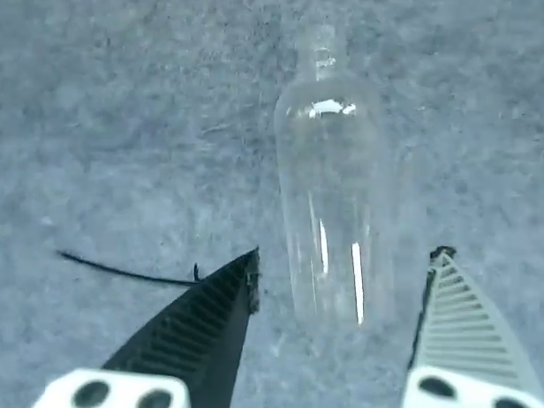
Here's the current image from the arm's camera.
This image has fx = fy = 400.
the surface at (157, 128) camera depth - 18 cm
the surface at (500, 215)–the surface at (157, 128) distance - 15 cm
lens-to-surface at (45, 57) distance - 18 cm
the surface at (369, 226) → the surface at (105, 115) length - 13 cm
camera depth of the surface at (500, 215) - 17 cm
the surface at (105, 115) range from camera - 18 cm
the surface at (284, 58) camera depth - 17 cm
